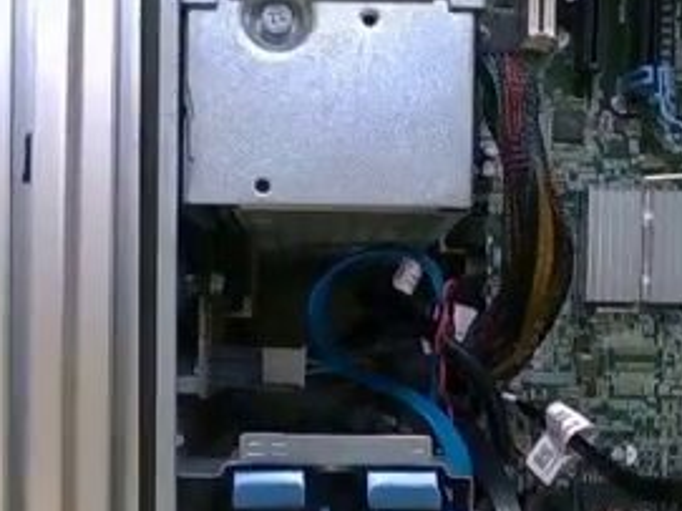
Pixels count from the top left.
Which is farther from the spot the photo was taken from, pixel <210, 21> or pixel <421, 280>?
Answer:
pixel <421, 280>
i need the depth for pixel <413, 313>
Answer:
29.5 centimetres
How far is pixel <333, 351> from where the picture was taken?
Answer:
29.0 centimetres
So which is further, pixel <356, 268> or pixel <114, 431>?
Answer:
pixel <114, 431>
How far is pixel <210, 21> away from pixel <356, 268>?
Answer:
9.6 centimetres
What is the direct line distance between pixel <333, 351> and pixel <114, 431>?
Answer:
12.6 centimetres
